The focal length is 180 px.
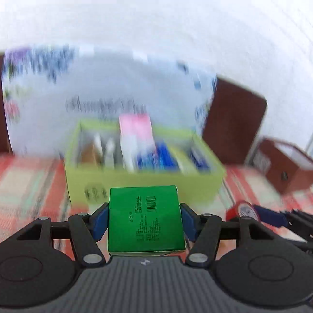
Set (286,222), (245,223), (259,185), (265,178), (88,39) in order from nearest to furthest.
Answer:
(245,223) < (286,222) < (88,39) < (259,185) < (265,178)

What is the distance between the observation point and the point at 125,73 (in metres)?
0.331

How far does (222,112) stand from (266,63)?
0.226m

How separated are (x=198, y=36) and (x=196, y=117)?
0.200 metres

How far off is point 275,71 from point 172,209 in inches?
21.90

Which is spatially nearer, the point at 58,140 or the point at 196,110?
the point at 58,140

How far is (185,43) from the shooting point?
13.40 inches

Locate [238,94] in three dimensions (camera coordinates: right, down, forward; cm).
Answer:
(21.8, -16.3, 41.7)

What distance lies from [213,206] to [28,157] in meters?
0.445

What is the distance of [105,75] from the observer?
1.057ft

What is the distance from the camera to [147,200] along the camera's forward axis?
13.7 cm

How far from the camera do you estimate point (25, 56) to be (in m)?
0.249

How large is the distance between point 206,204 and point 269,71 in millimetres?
435

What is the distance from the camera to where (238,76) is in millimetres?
411

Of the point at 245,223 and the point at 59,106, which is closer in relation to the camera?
the point at 245,223

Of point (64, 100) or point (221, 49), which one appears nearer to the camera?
point (64, 100)

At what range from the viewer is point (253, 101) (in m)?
0.440

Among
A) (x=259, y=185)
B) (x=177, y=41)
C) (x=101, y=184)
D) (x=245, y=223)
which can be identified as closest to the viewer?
(x=245, y=223)

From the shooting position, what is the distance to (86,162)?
1.062 feet

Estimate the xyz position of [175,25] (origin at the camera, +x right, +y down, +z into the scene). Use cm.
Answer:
(4.6, -28.6, 31.4)

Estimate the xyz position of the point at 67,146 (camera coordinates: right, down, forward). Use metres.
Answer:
(-0.207, -0.025, 0.383)

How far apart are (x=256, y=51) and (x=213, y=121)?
249 millimetres

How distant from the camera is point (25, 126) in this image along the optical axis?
1.062ft
